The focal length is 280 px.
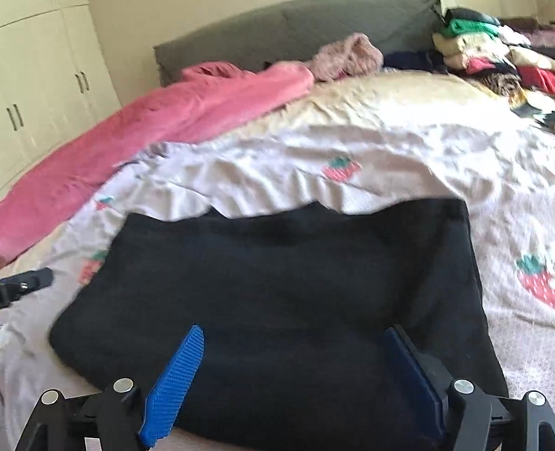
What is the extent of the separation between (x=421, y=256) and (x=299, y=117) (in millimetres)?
676

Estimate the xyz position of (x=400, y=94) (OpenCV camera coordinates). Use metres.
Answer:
(0.413, -0.464, 0.836)

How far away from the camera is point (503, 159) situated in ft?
1.081

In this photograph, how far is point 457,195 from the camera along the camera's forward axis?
11.12 inches

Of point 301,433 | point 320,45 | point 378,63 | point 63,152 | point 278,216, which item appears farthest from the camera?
point 320,45

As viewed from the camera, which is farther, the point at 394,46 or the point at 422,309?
the point at 394,46

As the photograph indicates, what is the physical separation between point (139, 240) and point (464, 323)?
1.161 feet

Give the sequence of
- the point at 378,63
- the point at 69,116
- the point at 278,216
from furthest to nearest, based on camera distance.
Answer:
the point at 69,116, the point at 378,63, the point at 278,216

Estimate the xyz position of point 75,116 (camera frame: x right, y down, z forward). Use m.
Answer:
(-1.819, -1.035, 1.929)

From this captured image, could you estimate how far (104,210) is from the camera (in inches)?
21.45

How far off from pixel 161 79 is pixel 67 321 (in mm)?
2319

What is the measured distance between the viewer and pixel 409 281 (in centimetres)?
19.3

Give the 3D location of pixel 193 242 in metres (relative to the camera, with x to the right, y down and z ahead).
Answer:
(-0.095, 0.018, 0.312)

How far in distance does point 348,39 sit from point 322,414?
1.762m

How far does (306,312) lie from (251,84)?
3.111 feet

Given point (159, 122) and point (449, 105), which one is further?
point (159, 122)

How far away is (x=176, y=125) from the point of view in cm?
82.7

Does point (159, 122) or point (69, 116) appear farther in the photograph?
point (69, 116)

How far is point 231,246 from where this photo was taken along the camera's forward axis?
294 millimetres

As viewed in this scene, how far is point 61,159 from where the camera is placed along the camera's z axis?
0.928 metres

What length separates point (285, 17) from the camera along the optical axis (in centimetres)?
157.6

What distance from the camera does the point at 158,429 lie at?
0.192 feet

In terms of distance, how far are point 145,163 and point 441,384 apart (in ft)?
2.765
